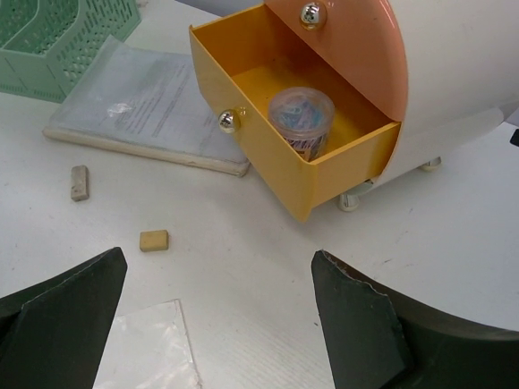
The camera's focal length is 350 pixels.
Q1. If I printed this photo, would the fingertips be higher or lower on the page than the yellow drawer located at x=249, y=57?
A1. lower

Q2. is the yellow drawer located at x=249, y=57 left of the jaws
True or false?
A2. false

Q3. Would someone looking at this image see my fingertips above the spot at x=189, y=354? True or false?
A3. true

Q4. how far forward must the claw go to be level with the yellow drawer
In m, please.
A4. 0.331

